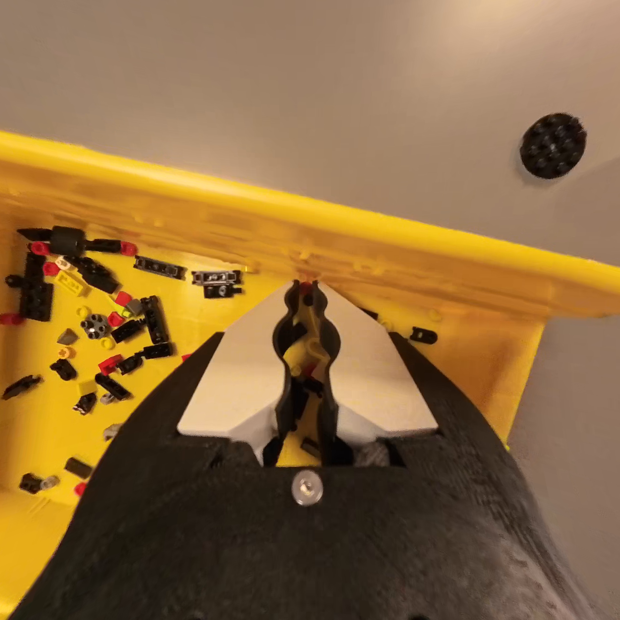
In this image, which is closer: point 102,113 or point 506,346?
Closer: point 506,346

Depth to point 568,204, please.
0.15 meters, roughly.

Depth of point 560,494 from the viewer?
0.16 meters, roughly.

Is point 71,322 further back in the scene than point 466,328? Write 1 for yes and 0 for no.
1

